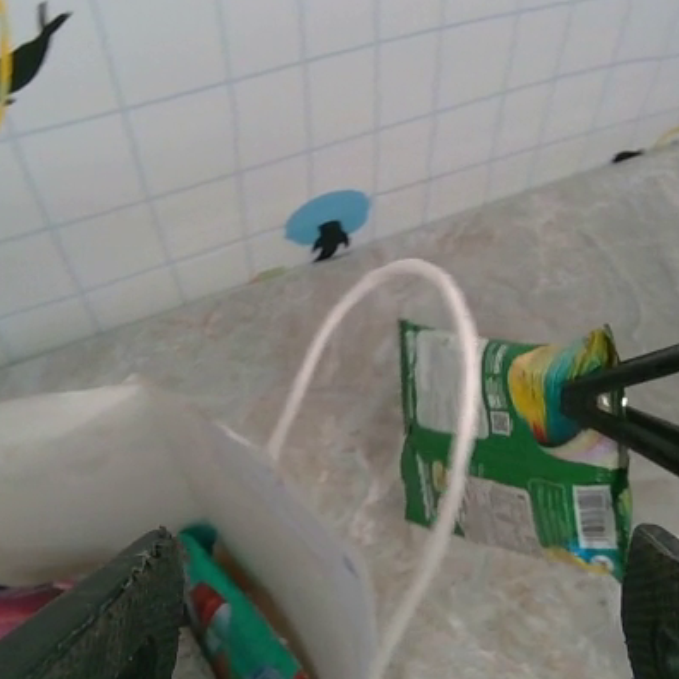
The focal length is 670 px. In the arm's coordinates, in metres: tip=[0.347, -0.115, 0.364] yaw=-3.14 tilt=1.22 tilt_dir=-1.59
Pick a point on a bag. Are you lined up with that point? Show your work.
Bag: at (508, 450)
Spot straight below the gripper: below the picture
Offset right in the picture ≈ 0.063 m
Offset up in the picture ≈ 0.148 m
Picture right, in the arm's axes = (cos(yaw), sin(yaw)) = (cos(-3.14), sin(-3.14)) = (-1.000, -0.002)
Picture up, in the arm's axes = (-sin(yaw), cos(yaw)) = (0.002, -1.000)
Move = offset right × picture right + offset up × picture up = 0.063 × (-1.000, -0.002) + 0.148 × (0.002, -1.000) = (-0.063, -0.148) m
Target = tip + move = (0.347, -0.115) + (-0.063, -0.148) = (0.284, -0.263) m
Length of the move = √((-0.063)² + (-0.148)²) = 0.161 m
Lined up (within 0.02 m)? 0.161 ≥ 0.02, so no
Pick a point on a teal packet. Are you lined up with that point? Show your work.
Teal packet: at (235, 659)
Spot straight below the gripper: below the picture
Offset right in the picture ≈ -0.069 m
Offset up in the picture ≈ 0.058 m
Picture right, in the arm's axes = (cos(yaw), sin(yaw)) = (cos(-3.14), sin(-3.14)) = (-1.000, -0.002)
Picture up, in the arm's axes = (-sin(yaw), cos(yaw)) = (0.002, -1.000)
Move = offset right × picture right + offset up × picture up = -0.069 × (-1.000, -0.002) + 0.058 × (0.002, -1.000) = (0.069, -0.058) m
Target = tip + move = (0.347, -0.115) + (0.069, -0.058) = (0.416, -0.173) m
Length of the move = √(0.069² + (-0.058)²) = 0.090 m
Lined up (within 0.02 m)? 0.090 ≥ 0.02, so no
